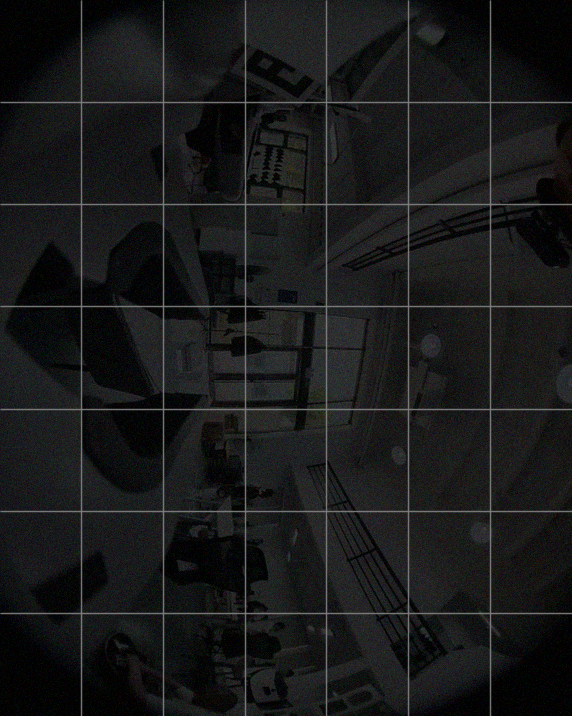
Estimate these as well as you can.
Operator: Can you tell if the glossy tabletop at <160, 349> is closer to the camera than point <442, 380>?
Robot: yes
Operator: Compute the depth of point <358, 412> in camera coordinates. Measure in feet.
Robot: 17.1 ft
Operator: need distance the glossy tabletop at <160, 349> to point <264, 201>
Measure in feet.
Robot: 12.9 ft
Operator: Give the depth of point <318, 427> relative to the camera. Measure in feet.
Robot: 17.1 ft
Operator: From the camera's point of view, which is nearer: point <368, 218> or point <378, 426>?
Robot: point <368, 218>
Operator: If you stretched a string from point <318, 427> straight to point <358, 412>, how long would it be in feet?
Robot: 4.6 ft
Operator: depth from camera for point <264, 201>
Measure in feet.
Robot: 9.3 ft
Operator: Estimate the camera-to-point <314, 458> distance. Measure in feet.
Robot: 17.2 ft
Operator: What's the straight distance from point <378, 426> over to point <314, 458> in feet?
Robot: 8.1 ft
